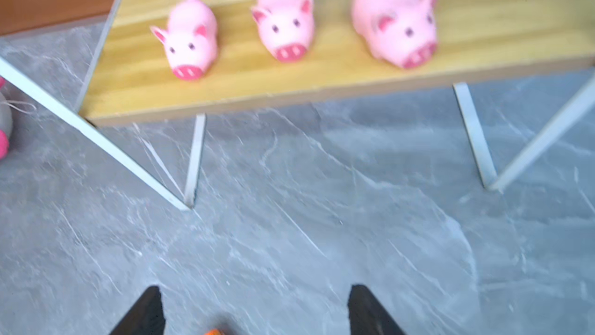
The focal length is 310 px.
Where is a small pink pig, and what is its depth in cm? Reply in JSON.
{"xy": [392, 16], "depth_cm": 14.0}
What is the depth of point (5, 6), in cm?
59.6
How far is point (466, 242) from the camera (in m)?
0.255
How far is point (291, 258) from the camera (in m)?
0.283
